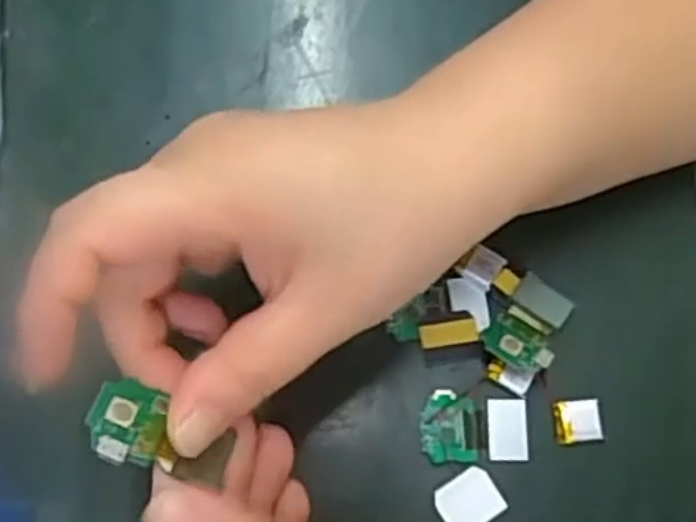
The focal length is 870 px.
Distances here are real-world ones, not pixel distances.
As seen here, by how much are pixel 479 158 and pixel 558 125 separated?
3.1 centimetres

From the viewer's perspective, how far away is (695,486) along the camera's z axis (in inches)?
12.22

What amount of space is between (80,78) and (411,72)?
0.14 metres

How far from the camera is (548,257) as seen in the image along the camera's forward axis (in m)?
0.33

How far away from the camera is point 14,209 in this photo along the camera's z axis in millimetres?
335

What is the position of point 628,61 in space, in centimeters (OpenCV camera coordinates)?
(9.0, -6.4, 28.0)

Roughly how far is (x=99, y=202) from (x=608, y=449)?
7.93 inches

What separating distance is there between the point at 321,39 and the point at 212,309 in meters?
0.15

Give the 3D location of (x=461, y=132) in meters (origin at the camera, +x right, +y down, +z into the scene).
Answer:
(0.033, -0.037, 0.253)

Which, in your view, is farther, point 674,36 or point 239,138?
point 674,36

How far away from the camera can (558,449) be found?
312mm

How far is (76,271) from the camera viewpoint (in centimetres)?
20.7

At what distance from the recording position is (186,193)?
8.41 inches

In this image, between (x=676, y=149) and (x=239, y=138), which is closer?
(x=239, y=138)

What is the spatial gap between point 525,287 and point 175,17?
182mm

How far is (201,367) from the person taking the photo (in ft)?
0.76

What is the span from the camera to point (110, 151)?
1.129 ft

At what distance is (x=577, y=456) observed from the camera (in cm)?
31.1

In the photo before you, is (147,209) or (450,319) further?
(450,319)

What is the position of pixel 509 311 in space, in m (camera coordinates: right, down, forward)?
(0.060, 0.019, 0.323)

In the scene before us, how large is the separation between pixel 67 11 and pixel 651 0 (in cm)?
23.2

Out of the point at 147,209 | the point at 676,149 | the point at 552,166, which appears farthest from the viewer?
the point at 676,149

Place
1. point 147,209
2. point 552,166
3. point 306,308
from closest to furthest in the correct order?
point 147,209 < point 306,308 < point 552,166
